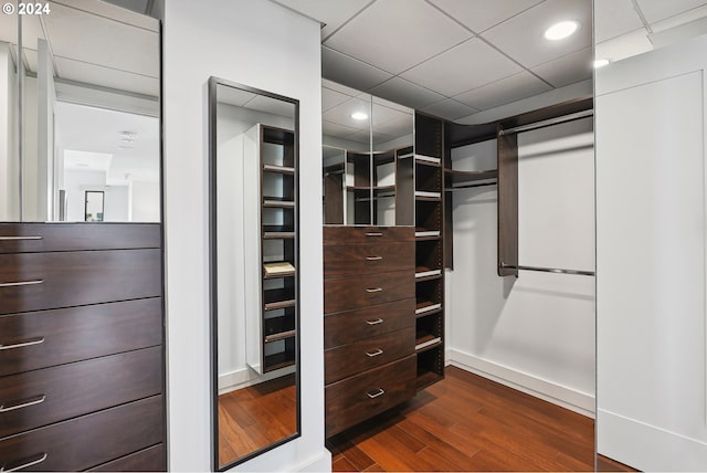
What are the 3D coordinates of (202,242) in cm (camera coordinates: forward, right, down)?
(144, -68, 3)

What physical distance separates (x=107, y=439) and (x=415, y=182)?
229 centimetres

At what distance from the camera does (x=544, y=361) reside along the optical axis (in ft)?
9.04

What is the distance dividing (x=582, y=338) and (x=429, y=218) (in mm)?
1523

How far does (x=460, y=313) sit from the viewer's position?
3.42 meters

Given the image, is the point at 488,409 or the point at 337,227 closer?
the point at 337,227

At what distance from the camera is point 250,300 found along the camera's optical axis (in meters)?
1.57

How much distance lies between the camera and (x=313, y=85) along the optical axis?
1777 millimetres

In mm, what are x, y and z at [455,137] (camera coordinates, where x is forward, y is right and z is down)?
(3135, 1000, -967)

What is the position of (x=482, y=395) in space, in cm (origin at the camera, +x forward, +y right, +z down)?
(281, 113, 139)

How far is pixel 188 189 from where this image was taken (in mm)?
1408

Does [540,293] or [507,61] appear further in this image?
[540,293]

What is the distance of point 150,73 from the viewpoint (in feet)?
4.42

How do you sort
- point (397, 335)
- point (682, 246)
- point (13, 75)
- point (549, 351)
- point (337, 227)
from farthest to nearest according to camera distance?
point (549, 351) > point (397, 335) > point (337, 227) > point (13, 75) > point (682, 246)

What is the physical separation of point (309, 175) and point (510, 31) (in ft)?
4.75

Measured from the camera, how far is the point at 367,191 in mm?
2090

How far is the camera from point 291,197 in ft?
5.47

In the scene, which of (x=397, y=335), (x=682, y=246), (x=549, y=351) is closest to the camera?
(x=682, y=246)

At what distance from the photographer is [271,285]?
163 cm

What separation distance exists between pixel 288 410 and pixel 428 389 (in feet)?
5.51

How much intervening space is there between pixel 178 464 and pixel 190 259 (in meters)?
0.88

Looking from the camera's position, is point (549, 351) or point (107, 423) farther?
point (549, 351)

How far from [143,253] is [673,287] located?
1.78m
